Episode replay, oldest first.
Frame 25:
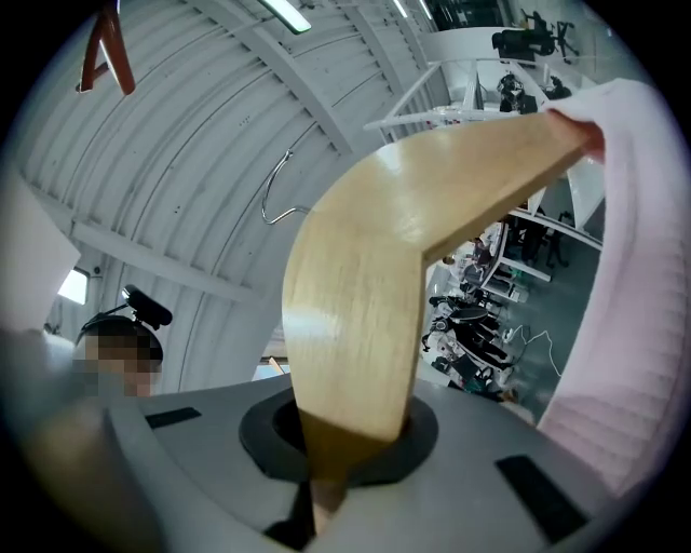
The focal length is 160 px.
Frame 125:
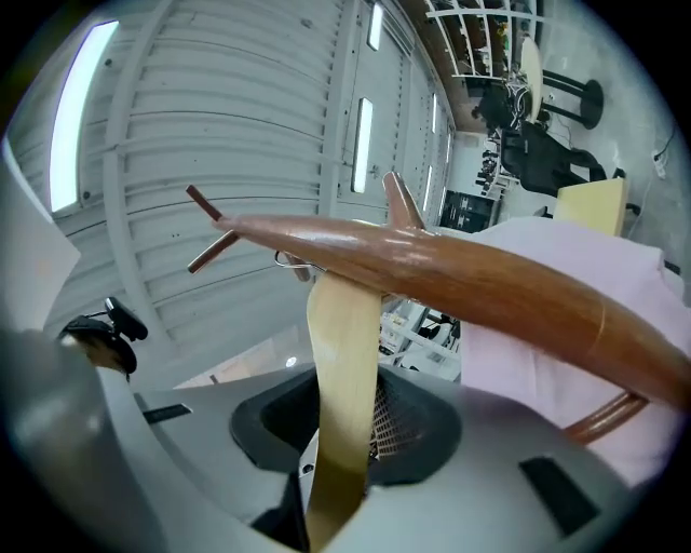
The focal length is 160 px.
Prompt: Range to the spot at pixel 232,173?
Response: 1.07 meters.

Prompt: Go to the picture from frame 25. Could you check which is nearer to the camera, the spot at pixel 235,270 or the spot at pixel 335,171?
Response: The spot at pixel 235,270.

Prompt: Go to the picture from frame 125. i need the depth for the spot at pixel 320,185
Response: 1.81 meters.

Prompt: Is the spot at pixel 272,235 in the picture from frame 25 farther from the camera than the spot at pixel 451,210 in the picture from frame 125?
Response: No.

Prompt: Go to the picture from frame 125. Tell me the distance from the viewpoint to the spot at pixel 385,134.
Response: 2.35 meters.

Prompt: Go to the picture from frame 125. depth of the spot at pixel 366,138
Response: 1.58 meters.

